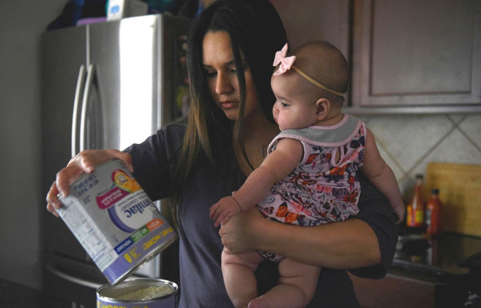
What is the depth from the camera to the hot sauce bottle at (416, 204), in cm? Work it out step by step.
Edge pixels: (416, 174), (414, 227)
Physical size across the line of sight ≈ 26.8 cm
Size in pixels = √((416 − 414)² + (227 − 174)²) = 53 px
Focal length ≈ 440 px
Depth = focal length × physical size ÷ size in pixels = 440 × 26.8 ÷ 53 = 222.5 cm
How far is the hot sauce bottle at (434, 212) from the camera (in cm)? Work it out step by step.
Edge pixels: (435, 188), (431, 235)
Physical size across the line of sight ≈ 23.4 cm
Size in pixels = √((435 − 431)² + (235 − 188)²) = 47 px
Depth = focal length × physical size ÷ size in pixels = 440 × 23.4 ÷ 47 = 219.1 cm
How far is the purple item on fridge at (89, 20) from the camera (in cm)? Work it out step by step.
Edge pixels: (75, 23), (106, 18)
Physical size across the line of sight ≈ 17.6 cm
Size in pixels = √((106 − 75)² + (23 − 18)²) = 31 px
Depth = focal length × physical size ÷ size in pixels = 440 × 17.6 ÷ 31 = 249.8 cm
